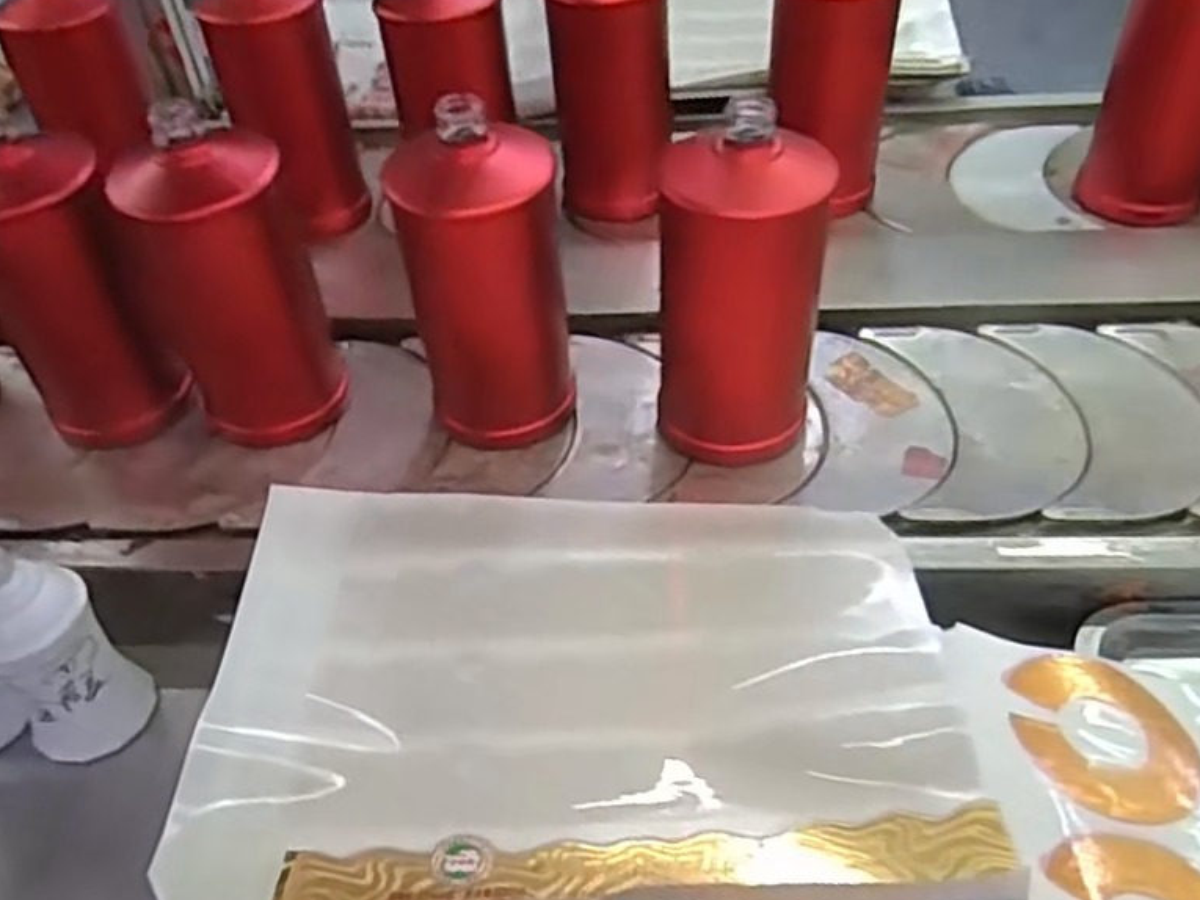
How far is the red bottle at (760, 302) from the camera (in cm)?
53.9
